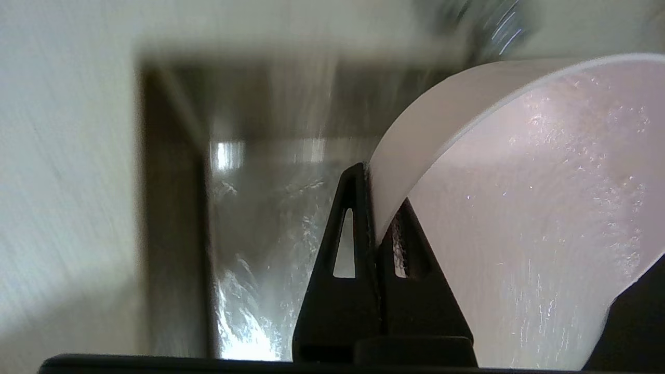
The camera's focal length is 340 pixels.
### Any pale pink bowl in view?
yes

